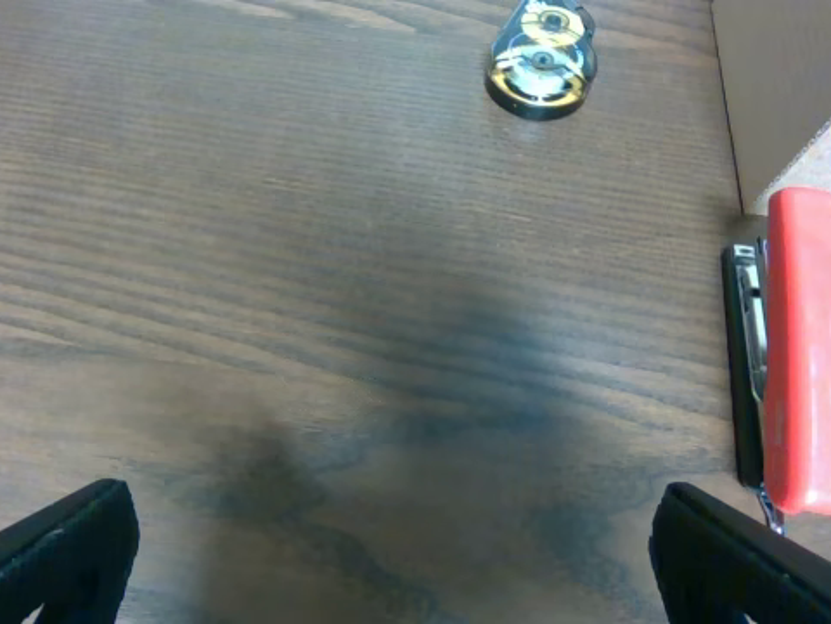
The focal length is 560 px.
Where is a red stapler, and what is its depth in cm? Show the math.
Pixel: (792, 292)
Opposite edges: (784, 190), (809, 509)
Size in the image = √((809 - 784)² + (509 - 190)²) = 320 px
Real size ≈ 9.7 cm
Depth = focal length × real size / size in the image = 560 × 9.7 / 320 = 17.0 cm
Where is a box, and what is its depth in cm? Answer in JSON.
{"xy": [830, 61], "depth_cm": 18.2}
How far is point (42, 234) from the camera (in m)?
0.212
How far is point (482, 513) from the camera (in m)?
0.169
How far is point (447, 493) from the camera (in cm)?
17.2
